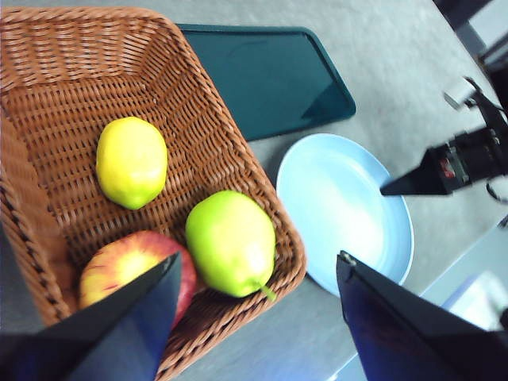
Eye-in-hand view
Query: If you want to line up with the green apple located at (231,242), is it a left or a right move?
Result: left
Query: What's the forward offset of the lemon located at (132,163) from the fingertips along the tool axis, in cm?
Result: about 15.1 cm
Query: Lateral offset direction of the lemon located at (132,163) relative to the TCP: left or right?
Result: left
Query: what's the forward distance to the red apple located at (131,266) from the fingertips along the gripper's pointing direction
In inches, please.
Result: about 3.2 in
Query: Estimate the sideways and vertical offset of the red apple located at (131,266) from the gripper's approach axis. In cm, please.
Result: 8.1 cm left, then 5.2 cm down
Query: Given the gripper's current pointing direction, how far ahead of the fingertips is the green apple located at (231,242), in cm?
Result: about 12.1 cm
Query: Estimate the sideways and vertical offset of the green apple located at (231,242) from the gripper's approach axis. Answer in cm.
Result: 2.1 cm left, then 5.7 cm down
